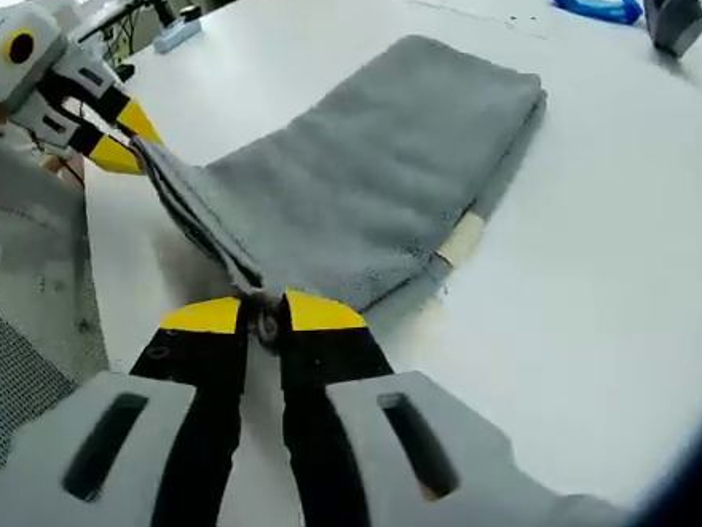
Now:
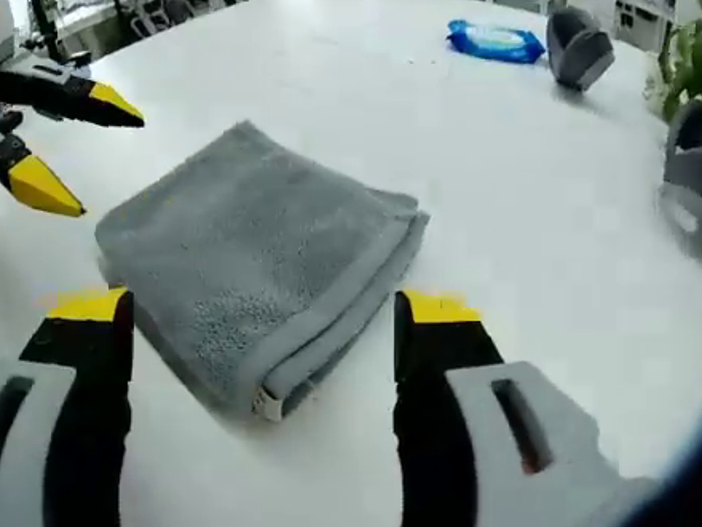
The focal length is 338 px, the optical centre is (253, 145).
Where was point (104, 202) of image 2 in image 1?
[219, 147]
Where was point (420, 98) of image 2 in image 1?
[521, 51]
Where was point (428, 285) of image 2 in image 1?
[515, 233]
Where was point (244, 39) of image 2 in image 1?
out of view
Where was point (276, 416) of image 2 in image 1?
hidden
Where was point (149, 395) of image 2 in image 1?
hidden
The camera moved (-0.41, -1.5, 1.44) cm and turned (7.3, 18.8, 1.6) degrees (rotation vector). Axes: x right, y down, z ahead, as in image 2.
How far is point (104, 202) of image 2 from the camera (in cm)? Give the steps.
In image 1: (219, 147)
Lens distortion: too large to triangulate
Depth by eye ≈ 31.0 cm
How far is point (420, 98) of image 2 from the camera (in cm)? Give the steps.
In image 1: (521, 51)
Lens distortion: too large to triangulate
Depth by eye ≈ 36.8 cm
